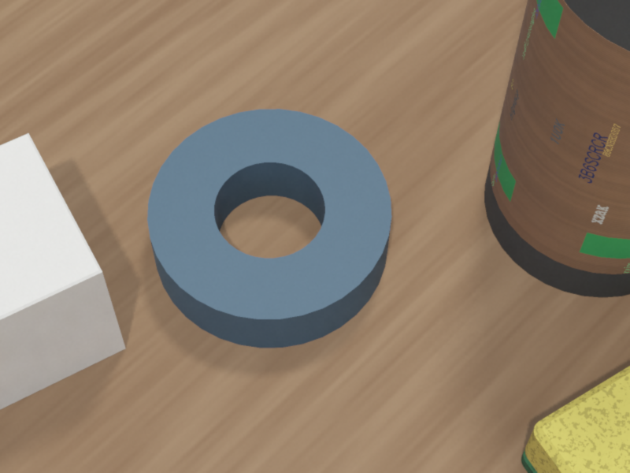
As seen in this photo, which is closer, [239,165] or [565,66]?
[565,66]

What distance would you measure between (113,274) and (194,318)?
0.099 feet

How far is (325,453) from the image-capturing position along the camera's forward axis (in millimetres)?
346

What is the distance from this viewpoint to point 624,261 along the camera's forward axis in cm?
35.0

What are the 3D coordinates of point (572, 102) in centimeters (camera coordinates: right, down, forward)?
(6.2, -3.2, 30.1)

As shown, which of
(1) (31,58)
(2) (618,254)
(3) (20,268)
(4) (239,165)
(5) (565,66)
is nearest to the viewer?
(5) (565,66)

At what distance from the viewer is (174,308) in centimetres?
36.7

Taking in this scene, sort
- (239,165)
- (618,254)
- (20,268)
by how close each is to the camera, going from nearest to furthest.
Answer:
(20,268)
(618,254)
(239,165)

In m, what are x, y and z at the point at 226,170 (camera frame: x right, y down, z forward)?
(-0.026, -0.019, 0.368)

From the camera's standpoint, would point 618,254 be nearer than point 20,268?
No

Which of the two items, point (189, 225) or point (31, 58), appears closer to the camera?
point (189, 225)

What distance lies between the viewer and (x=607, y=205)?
1.069 ft

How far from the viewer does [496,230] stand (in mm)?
376

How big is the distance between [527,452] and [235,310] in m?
0.087

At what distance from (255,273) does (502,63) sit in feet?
0.390

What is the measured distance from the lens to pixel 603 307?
1.207 feet

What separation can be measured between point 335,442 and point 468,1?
0.162 m

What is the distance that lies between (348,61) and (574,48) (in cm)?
13.4

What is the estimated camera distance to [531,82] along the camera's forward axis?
1.029 feet

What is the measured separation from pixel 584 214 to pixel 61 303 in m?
0.138

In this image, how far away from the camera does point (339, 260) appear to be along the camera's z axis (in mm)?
354

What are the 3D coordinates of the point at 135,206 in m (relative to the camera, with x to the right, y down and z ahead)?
(-0.055, -0.009, 0.384)

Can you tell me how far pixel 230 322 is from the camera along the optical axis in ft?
1.149
